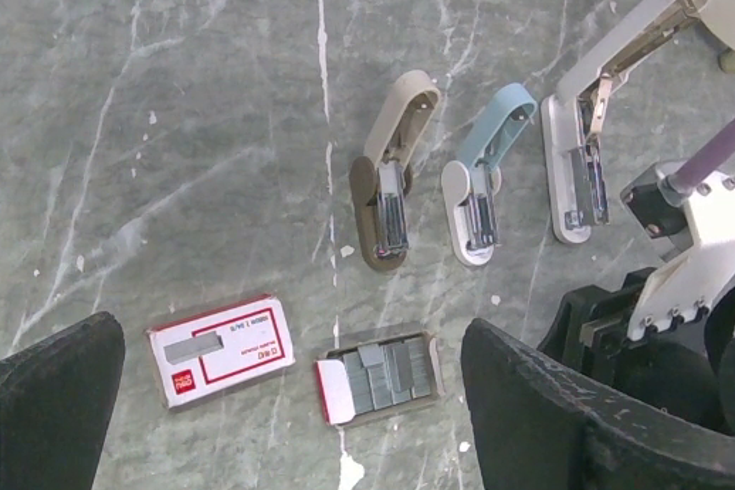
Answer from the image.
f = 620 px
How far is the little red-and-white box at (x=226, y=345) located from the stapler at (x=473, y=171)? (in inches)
7.2 in
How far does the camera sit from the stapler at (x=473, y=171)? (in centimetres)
37.3 cm
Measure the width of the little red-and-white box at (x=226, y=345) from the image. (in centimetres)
3.8 cm
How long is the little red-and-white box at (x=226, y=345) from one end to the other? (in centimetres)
6.6 cm
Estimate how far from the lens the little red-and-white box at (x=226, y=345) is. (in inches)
11.9 in
